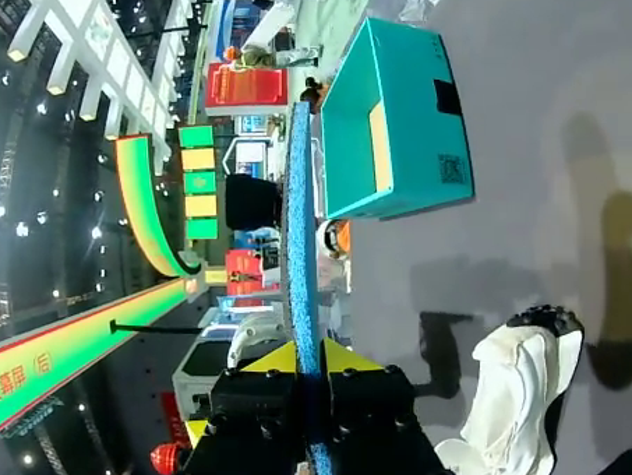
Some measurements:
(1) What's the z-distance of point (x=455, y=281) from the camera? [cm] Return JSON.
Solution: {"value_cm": 44.3}
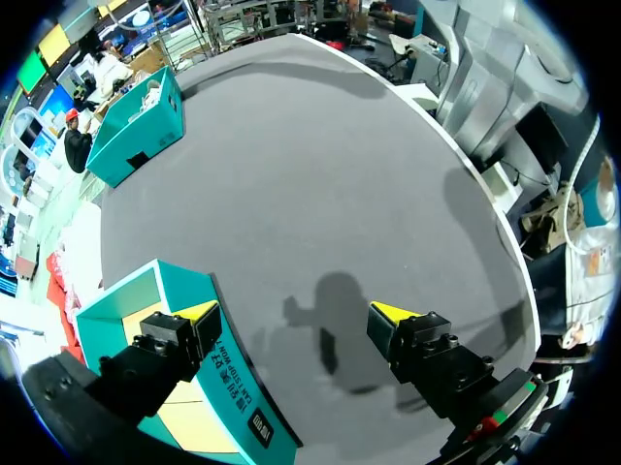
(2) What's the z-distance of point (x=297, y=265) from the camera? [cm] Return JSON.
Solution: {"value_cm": 32.7}
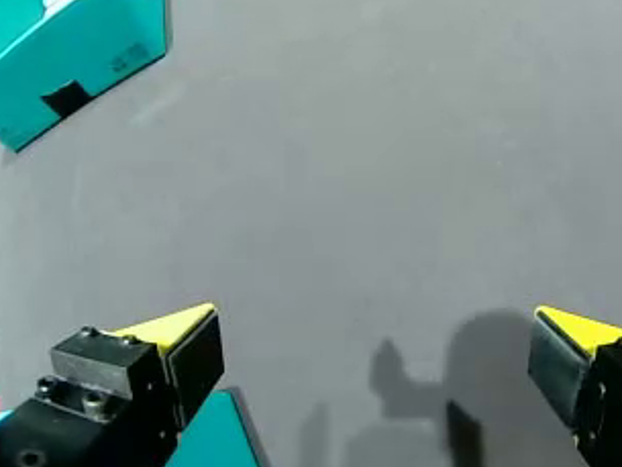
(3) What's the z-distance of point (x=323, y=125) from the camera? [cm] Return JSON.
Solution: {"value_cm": 38.9}
